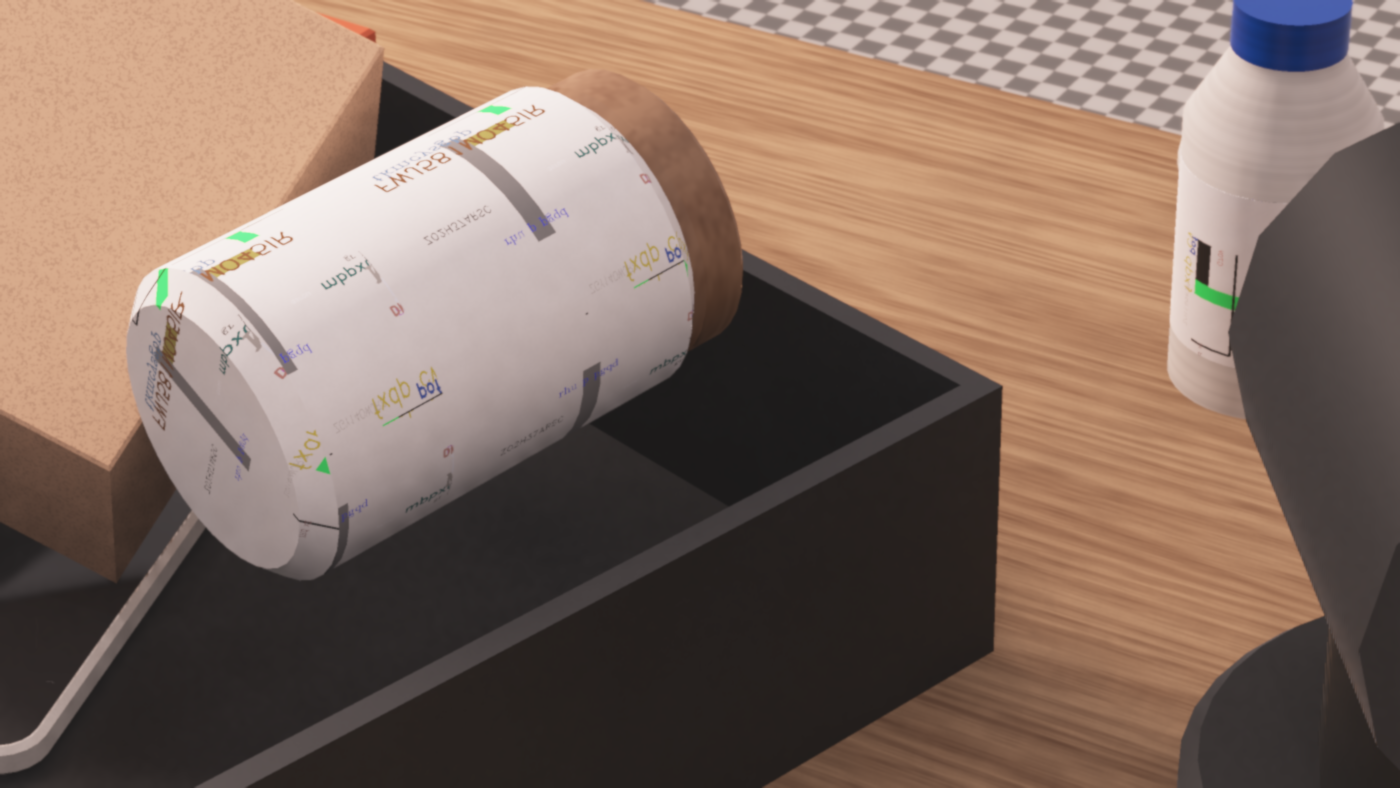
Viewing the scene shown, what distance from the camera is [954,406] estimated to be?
0.805m

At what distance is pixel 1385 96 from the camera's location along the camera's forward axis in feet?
8.205

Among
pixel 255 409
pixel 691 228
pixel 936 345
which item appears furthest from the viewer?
pixel 936 345

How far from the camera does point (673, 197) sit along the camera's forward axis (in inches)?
31.57

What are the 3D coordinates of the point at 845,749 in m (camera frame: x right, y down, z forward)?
(0.034, 0.082, 0.821)

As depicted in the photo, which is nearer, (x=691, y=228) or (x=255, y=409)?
(x=255, y=409)

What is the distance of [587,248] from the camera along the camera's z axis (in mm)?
784

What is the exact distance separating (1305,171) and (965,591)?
15.0 cm

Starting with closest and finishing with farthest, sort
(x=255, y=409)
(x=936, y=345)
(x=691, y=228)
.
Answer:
(x=255, y=409)
(x=691, y=228)
(x=936, y=345)

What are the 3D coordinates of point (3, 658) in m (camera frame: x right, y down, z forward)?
(-0.164, 0.062, 0.837)

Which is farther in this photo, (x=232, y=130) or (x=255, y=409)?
(x=232, y=130)

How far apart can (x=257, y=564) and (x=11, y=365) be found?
76 mm

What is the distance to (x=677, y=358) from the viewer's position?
0.815 metres

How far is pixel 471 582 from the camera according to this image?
875 millimetres

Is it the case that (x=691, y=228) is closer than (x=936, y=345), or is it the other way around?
(x=691, y=228)

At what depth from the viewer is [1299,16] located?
891 millimetres

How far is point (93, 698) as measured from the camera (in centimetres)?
83.7

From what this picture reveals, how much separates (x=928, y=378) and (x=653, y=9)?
0.359 metres

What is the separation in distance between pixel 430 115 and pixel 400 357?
19.1 cm

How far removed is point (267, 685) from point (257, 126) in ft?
0.433

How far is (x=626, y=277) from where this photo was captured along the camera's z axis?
790 mm

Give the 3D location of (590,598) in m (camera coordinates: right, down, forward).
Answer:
(-0.023, 0.043, 0.744)

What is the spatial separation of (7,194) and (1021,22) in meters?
1.844
